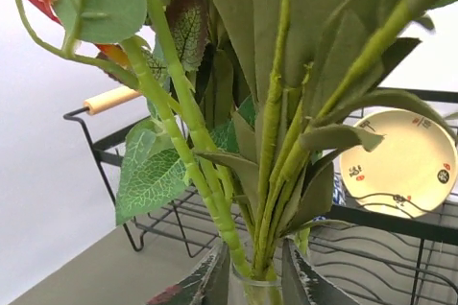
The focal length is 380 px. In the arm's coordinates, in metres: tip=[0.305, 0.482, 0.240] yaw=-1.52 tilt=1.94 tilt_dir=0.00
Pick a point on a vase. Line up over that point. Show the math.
Vase: at (256, 299)
Going straight down, the gripper lands at: (256, 250)
Offset right in the image ≈ -0.002 m
Offset up in the image ≈ -0.007 m
Image right, in the arm's axes = (cos(yaw), sin(yaw)) = (cos(-1.52), sin(-1.52)) = (0.051, -0.999)
Image up, in the arm's axes = (-sin(yaw), cos(yaw)) = (0.999, 0.051)
Move = offset right × image right + offset up × image up = -0.002 × (0.051, -0.999) + (-0.007) × (0.999, 0.051) = (-0.007, 0.002) m
Goal = tip + move = (0.305, 0.482) + (-0.007, 0.002) = (0.298, 0.484) m
Length of the move = √((-0.007)² + 0.002²) = 0.007 m
Lined up before the move (within 0.02 m)? 0.007 < 0.02, so yes
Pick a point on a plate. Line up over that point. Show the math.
Plate: at (405, 177)
Going straight down, the gripper lands at: (256, 250)
Offset right in the image ≈ 0.186 m
Offset up in the image ≈ 0.341 m
Image right, in the arm's axes = (cos(yaw), sin(yaw)) = (cos(-1.52), sin(-1.52)) = (0.051, -0.999)
Image up, in the arm's axes = (-sin(yaw), cos(yaw)) = (0.999, 0.051)
Move = offset right × image right + offset up × image up = 0.186 × (0.051, -0.999) + 0.341 × (0.999, 0.051) = (0.350, -0.168) m
Goal = tip + move = (0.305, 0.482) + (0.350, -0.168) = (0.655, 0.314) m
Length of the move = √(0.350² + (-0.168)²) = 0.388 m
Lined up before the move (within 0.02 m)? 0.388 ≥ 0.02, so no
